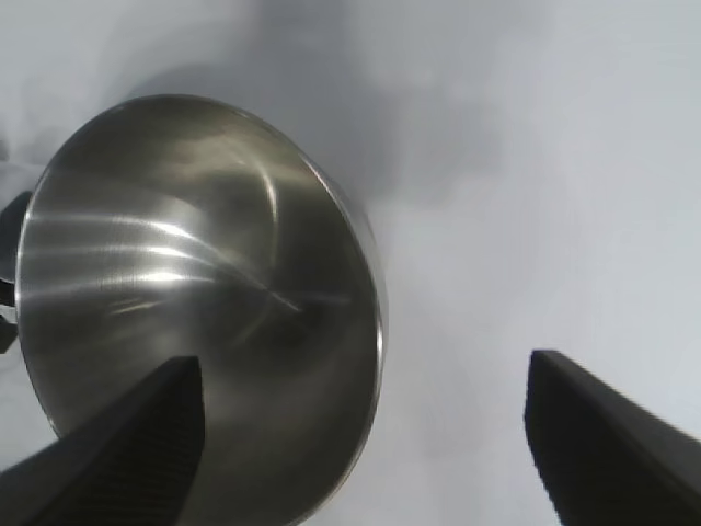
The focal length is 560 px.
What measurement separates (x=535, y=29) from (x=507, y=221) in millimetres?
78

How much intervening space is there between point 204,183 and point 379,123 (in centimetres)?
8.2

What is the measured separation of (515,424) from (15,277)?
201mm

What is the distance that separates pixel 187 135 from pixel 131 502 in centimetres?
15.7

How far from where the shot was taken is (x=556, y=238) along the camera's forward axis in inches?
8.92

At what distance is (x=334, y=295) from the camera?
0.250 m

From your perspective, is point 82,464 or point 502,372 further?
point 502,372

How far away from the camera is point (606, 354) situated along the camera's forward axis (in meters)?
0.222

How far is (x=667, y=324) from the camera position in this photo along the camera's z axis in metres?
0.216

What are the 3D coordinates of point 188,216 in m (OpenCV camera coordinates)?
(-0.076, -0.015, 0.257)

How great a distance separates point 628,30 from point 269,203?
0.161m

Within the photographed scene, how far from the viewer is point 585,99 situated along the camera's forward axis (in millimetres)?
222

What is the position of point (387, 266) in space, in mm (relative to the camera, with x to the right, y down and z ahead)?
(14, 7, 248)

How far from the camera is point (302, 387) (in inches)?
9.89

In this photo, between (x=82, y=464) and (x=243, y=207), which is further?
(x=243, y=207)

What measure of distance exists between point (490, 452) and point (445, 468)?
0.021 metres

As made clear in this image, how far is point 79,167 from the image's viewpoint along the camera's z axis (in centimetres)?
20.6

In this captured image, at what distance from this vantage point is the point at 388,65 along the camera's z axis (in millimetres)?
245

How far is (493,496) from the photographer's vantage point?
237mm

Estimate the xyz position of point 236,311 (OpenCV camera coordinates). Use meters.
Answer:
(-0.056, 0.029, 0.266)
